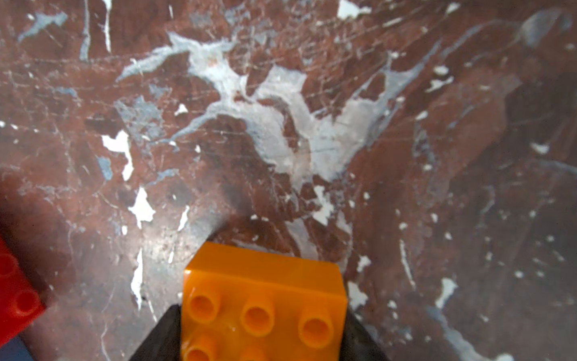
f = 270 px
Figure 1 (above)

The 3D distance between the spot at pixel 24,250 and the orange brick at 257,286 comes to 10.4 cm.
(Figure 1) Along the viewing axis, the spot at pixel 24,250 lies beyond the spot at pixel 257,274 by 2.1 cm.
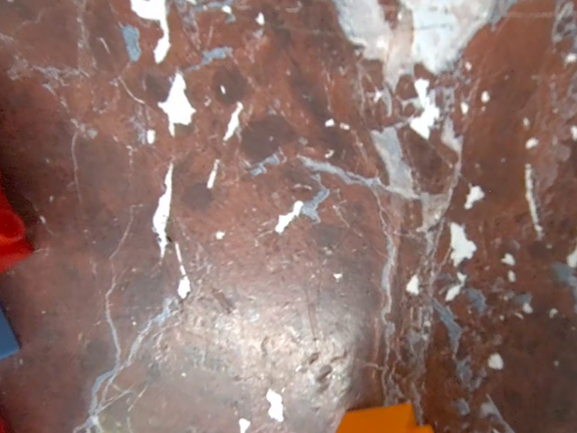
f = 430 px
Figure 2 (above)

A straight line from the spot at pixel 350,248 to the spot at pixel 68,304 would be 9.1 cm long.
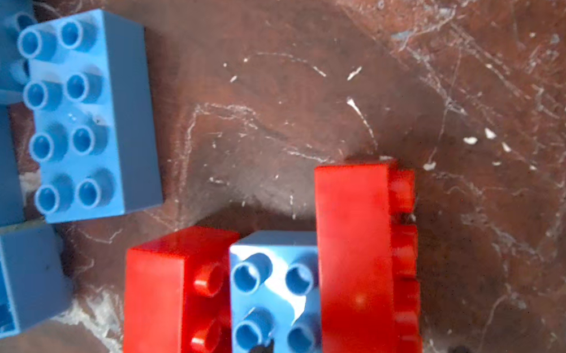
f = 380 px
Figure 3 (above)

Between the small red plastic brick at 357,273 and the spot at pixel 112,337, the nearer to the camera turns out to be the small red plastic brick at 357,273.
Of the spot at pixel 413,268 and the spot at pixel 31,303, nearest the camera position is the spot at pixel 413,268.
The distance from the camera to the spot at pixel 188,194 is 15.1 cm.
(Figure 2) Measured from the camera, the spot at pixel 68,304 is 14.7 cm away.
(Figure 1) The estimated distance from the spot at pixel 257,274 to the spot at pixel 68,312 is 9.1 cm.
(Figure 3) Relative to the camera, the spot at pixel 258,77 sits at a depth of 13.7 cm.
